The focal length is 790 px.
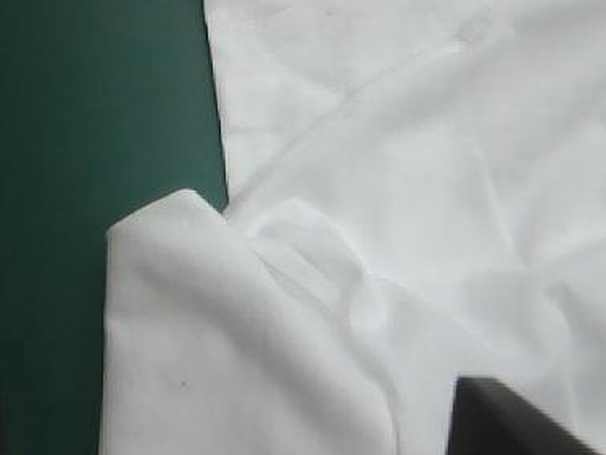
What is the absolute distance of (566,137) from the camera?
32.3 centimetres

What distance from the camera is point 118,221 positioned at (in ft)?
0.94

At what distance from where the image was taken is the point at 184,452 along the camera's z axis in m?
0.28

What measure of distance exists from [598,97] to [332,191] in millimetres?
113

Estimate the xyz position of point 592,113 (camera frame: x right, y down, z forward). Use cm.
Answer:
(11.2, -4.5, 32.7)

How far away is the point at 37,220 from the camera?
282 mm

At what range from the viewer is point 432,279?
0.30m

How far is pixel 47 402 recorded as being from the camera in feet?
0.89

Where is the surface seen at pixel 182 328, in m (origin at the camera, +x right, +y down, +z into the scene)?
(-0.043, 0.036, 0.284)

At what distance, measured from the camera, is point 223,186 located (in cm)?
29.6

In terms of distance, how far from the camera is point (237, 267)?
11.46 inches

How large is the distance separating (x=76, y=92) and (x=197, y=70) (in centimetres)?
4.7

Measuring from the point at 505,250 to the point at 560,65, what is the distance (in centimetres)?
7.8

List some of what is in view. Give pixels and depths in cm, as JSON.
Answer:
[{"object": "T-shirt", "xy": [247, 409], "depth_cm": 28.5}]

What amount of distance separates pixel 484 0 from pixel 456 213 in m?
0.09
